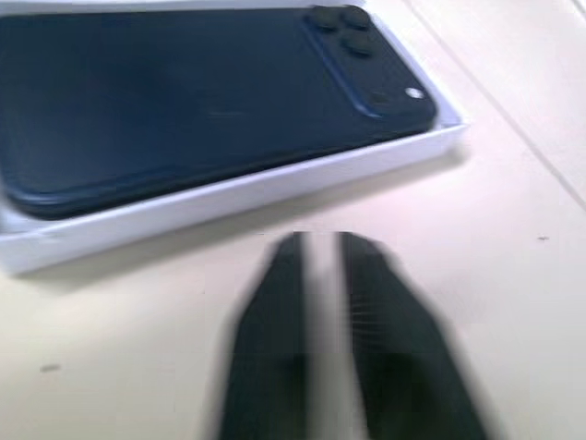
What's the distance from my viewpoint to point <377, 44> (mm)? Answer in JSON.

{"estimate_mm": 145}

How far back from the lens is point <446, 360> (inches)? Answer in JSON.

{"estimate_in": 2.5}

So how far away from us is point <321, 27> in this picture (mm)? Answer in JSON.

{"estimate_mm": 138}

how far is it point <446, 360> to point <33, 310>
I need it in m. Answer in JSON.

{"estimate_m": 0.093}

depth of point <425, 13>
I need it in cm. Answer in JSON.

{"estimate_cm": 21.6}

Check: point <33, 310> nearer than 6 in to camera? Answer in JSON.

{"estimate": true}

